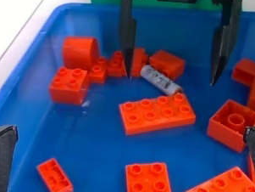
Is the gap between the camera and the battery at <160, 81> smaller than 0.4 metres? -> Yep
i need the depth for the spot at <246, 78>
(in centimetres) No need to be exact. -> The camera is 32 centimetres from the spot at <246, 78>.
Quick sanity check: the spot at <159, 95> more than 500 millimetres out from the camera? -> Nope
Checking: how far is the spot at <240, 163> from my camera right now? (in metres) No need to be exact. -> The spot at <240, 163> sits about 0.26 metres away.
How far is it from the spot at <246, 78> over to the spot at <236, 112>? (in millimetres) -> It's about 60 millimetres.
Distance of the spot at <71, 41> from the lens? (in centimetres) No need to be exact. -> It's roughly 34 centimetres from the lens.
